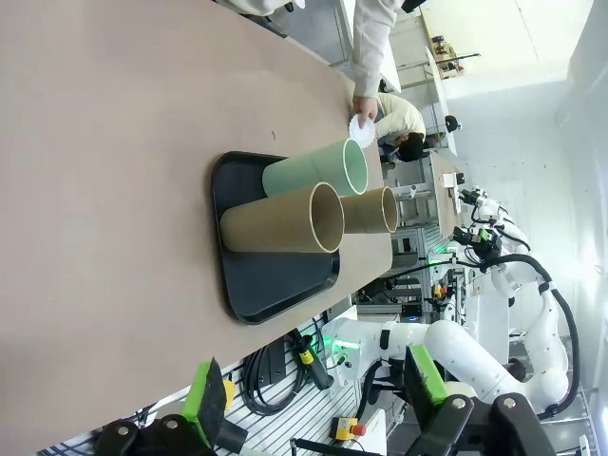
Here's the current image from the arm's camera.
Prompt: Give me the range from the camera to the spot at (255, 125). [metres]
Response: The estimated depth of the spot at (255, 125) from the camera is 0.568 m.

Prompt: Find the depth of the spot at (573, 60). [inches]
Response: In camera coordinates, the spot at (573, 60) has a depth of 94.0 in.

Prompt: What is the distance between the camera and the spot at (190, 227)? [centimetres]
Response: Looking through the camera, the spot at (190, 227) is about 43.8 cm away.

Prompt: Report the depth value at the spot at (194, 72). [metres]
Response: From the lens, the spot at (194, 72) is about 0.456 m away.

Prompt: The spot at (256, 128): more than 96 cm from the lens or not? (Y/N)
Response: N.

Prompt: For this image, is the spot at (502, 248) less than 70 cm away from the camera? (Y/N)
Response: N.

